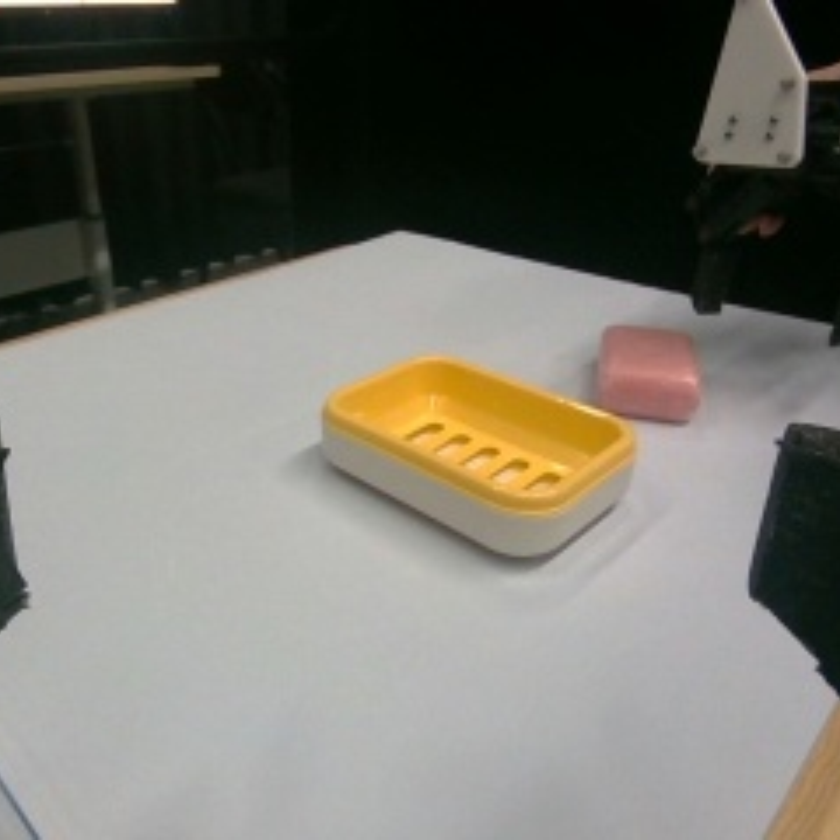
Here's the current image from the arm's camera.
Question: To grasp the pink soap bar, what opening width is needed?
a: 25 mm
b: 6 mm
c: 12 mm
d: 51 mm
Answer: d

